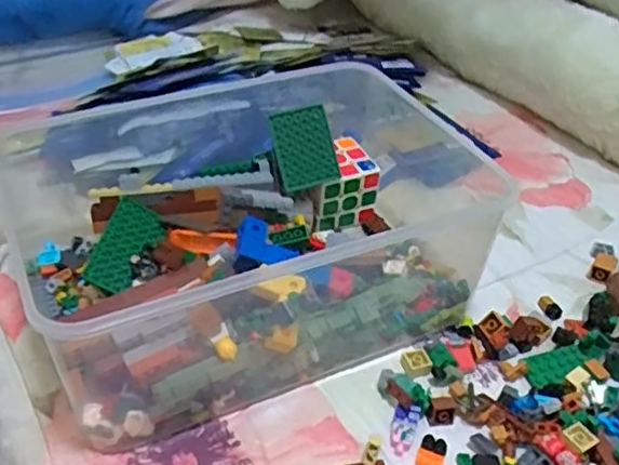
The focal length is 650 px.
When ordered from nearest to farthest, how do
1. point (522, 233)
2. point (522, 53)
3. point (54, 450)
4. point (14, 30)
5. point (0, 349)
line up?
point (54, 450) < point (0, 349) < point (522, 233) < point (522, 53) < point (14, 30)

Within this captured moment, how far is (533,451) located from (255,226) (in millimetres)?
225

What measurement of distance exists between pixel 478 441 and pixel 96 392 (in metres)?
0.244

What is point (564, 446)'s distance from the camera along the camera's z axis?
15.53 inches

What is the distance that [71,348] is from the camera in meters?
0.429

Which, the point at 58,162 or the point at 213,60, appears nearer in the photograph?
the point at 58,162

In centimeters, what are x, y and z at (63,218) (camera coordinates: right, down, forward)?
(-21.4, -1.2, 56.9)

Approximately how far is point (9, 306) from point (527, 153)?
0.505 metres

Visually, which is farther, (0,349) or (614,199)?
(614,199)

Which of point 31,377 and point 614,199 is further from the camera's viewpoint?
point 614,199

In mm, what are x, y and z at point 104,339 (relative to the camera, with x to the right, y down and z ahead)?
(-135, 70, 431)

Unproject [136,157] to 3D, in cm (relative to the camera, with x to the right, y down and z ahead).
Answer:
(-15.4, -6.7, 58.4)

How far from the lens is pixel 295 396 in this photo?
437mm

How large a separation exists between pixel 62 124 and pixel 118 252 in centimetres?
23.4

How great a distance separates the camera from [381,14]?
0.877m

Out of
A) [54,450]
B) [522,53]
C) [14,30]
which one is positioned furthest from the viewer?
[14,30]

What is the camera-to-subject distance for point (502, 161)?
0.670m

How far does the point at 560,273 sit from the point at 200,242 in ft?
0.985

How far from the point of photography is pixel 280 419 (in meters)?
0.421

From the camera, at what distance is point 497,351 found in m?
0.471

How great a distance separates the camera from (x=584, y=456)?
38.9 centimetres

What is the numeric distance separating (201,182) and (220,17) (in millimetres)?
479

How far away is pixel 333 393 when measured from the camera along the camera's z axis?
0.442m
